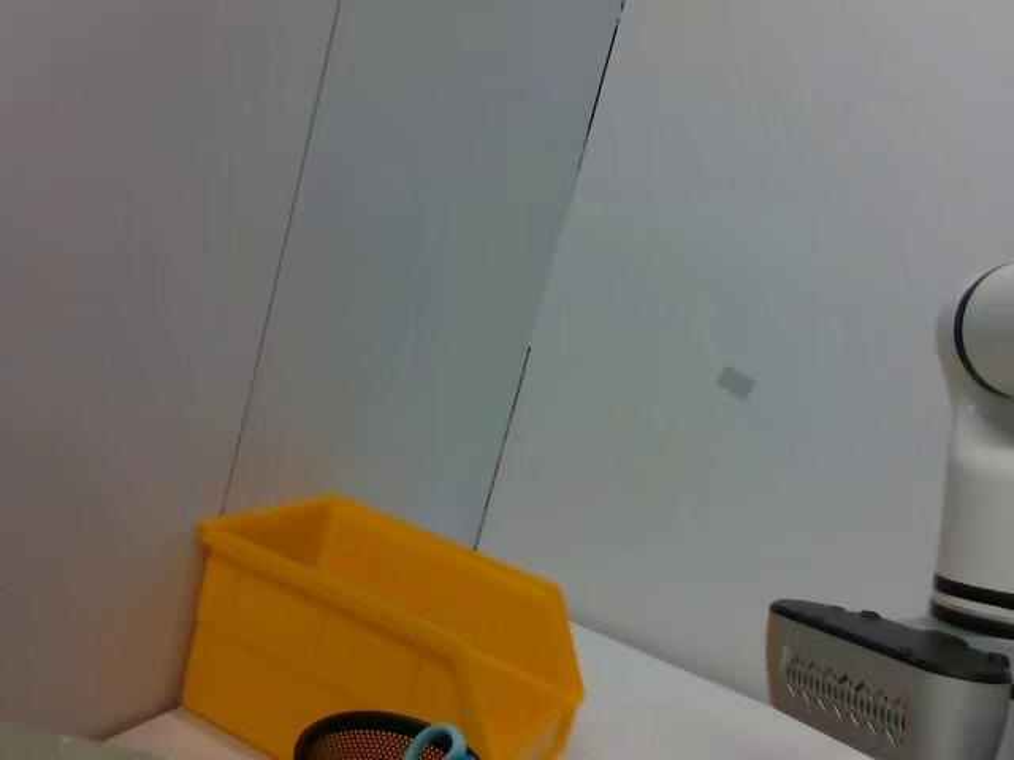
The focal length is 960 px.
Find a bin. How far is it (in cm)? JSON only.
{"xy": [382, 649], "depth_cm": 52.1}
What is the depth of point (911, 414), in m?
0.825
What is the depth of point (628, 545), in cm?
91.4
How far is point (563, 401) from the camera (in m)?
0.932
